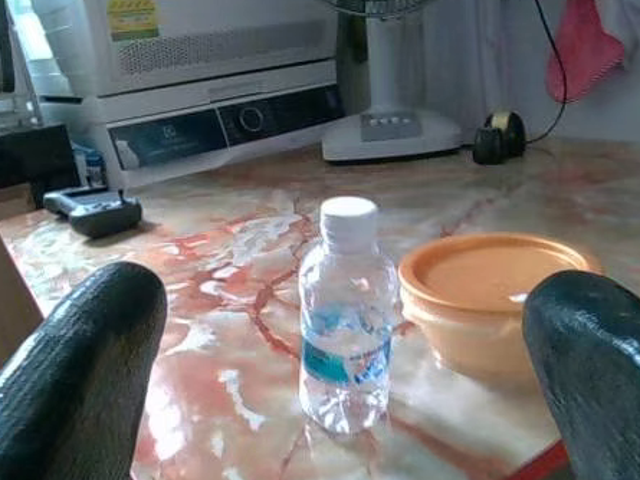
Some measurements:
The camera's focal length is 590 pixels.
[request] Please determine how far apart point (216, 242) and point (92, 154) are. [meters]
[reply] 0.581 meters
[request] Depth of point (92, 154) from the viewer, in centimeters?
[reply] It's roughly 111.5 centimeters from the lens.
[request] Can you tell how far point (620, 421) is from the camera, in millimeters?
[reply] Around 73 millimeters.
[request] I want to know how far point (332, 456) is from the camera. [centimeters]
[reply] It's roughly 30.3 centimeters from the lens.
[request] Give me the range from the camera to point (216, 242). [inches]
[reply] About 26.0 inches.
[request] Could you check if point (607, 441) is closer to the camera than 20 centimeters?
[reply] Yes.
